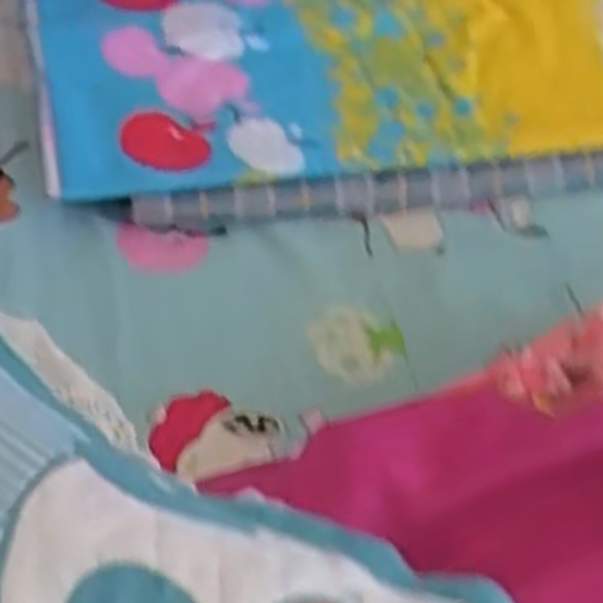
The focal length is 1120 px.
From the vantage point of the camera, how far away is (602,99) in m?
0.809

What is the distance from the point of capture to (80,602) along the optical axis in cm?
44.1

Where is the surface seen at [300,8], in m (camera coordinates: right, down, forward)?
(-0.001, -0.212, 0.821)

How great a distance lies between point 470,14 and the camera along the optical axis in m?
0.837

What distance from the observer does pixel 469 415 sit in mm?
579

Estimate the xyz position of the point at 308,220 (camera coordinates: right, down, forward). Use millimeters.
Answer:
(5, -54, 760)

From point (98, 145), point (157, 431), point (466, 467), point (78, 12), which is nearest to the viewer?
point (466, 467)

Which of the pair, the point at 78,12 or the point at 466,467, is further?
the point at 78,12

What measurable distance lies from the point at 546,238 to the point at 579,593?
1.009 ft

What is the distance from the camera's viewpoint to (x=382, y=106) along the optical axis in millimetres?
777

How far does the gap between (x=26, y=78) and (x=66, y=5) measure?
0.224ft

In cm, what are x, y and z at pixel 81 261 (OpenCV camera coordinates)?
(-14.7, -2.7, 75.1)

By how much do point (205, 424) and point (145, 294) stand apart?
0.461ft

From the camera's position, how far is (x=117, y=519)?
0.468 metres

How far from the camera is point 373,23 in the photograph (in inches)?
32.50

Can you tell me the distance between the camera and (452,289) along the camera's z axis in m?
0.759

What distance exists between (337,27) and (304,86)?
0.170 ft

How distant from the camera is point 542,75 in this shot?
81.2cm

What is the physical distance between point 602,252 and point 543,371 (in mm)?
161

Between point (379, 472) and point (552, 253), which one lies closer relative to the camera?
point (379, 472)

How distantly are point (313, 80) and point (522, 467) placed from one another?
36.5 cm

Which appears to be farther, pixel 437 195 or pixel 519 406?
pixel 437 195

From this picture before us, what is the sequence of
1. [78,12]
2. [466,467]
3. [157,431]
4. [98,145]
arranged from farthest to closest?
[78,12] → [98,145] → [157,431] → [466,467]
